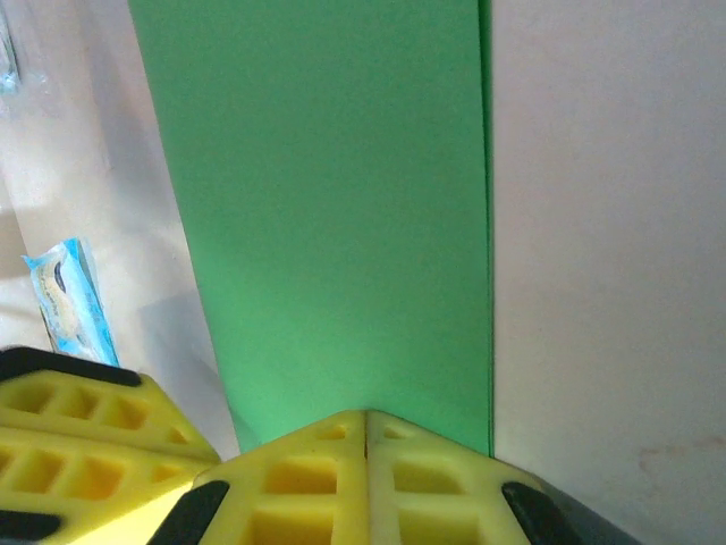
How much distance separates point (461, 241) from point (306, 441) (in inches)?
1.67

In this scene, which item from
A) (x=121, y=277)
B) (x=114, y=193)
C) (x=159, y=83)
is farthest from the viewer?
(x=121, y=277)

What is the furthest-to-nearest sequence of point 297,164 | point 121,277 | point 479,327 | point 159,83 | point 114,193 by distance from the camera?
1. point 121,277
2. point 114,193
3. point 159,83
4. point 297,164
5. point 479,327

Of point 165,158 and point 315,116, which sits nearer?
point 315,116

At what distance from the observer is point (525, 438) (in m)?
0.07

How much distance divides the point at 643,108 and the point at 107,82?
7.00 inches

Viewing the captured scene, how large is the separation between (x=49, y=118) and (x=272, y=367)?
0.23 metres

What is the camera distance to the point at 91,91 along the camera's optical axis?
0.589 ft

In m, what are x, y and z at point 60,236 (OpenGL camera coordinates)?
(-0.228, 0.027, -0.336)

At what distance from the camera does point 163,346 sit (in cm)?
20.1

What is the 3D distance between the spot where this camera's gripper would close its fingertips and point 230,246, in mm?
60

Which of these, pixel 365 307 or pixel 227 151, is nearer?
pixel 365 307

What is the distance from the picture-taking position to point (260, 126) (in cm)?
9.5

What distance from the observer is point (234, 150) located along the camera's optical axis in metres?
0.10

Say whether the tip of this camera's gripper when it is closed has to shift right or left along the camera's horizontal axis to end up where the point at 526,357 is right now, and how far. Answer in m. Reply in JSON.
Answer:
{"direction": "right", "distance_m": 0.022}

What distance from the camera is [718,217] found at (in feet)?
0.14

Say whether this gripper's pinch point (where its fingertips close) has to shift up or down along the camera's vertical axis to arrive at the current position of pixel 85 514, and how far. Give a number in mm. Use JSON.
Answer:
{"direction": "down", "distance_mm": 19}

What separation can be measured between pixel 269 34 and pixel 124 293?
188mm

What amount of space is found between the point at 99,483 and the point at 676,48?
13.7cm

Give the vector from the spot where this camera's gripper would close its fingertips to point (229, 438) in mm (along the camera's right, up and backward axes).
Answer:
(-51, -29, -74)

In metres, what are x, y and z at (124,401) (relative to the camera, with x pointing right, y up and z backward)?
(-0.067, -0.036, -0.125)

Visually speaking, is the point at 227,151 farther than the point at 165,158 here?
No

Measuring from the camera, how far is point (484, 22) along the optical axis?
0.176 ft

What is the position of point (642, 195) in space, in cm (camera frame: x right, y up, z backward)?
(3.0, 0.8, -4.6)

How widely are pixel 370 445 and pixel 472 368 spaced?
22 mm

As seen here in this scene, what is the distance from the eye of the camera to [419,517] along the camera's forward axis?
5.9 centimetres

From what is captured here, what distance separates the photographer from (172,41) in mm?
114
